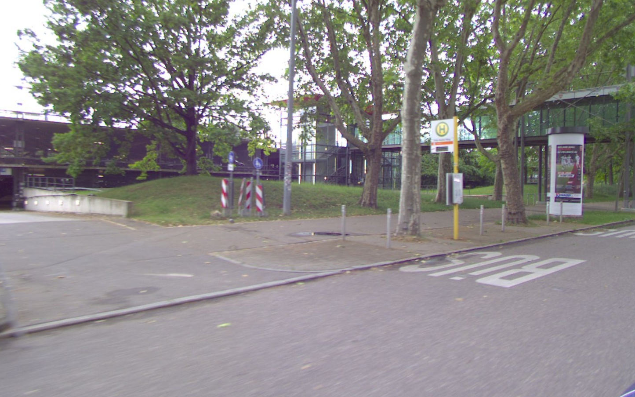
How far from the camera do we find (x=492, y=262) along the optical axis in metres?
9.20

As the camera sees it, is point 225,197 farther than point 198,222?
Yes

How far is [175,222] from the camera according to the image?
13.5m

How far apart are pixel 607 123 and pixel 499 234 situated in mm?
19066

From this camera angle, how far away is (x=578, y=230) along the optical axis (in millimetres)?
16533

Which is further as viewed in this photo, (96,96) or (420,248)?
(96,96)

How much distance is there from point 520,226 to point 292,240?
365 inches

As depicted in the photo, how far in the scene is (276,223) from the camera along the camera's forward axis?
47.5ft

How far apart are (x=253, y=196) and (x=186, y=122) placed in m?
7.05

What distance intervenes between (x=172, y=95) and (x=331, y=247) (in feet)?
45.1

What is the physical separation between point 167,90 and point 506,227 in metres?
15.3

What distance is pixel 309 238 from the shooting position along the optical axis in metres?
11.6

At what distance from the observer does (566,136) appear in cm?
2053

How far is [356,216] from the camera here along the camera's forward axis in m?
18.3

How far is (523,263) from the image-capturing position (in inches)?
358

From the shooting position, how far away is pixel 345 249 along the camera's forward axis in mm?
9879

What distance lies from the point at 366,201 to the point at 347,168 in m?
25.0

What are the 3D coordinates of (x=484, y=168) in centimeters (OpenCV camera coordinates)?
(2212, -389, 6012)

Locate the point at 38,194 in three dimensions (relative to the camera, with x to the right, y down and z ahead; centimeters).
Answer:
(-1679, -18, 2489)

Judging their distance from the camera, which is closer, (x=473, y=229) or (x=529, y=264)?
(x=529, y=264)

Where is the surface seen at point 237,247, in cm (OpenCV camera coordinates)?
(-182, 107, 973)

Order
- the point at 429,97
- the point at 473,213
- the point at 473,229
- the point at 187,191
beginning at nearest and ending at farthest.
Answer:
1. the point at 473,229
2. the point at 187,191
3. the point at 473,213
4. the point at 429,97

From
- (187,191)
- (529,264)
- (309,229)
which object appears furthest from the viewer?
(187,191)
